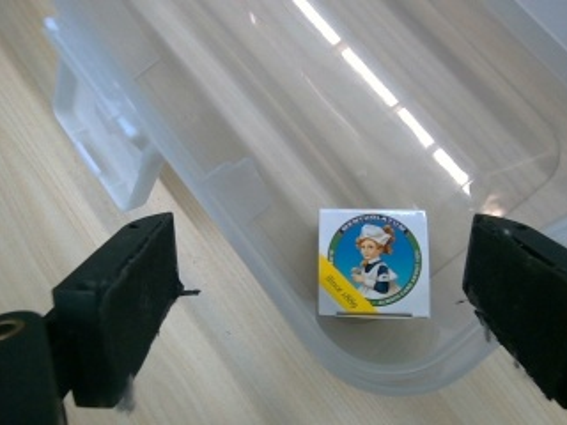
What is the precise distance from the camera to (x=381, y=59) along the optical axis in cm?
24.2

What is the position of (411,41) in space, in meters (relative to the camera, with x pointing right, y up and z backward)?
(0.082, 0.109, -0.242)

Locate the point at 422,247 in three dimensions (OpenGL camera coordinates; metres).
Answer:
(0.057, -0.014, -0.158)

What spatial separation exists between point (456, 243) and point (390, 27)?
0.466 feet

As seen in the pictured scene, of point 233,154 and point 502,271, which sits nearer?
point 502,271

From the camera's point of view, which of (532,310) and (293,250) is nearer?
(532,310)

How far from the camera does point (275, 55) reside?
0.246 metres

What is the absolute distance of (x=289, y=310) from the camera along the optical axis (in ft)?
0.731

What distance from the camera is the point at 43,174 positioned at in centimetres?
24.3

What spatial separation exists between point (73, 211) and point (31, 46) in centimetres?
12.1

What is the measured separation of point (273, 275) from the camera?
0.743 ft

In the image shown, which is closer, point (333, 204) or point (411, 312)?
point (411, 312)

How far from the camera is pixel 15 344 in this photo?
0.190 ft

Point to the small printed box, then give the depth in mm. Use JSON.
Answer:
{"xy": [374, 262], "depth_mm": 158}

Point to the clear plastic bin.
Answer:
[286,293]

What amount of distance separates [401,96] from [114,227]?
0.636ft

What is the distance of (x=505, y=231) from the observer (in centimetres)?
8.3

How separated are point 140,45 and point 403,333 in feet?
0.801

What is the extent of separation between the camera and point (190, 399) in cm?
21.9
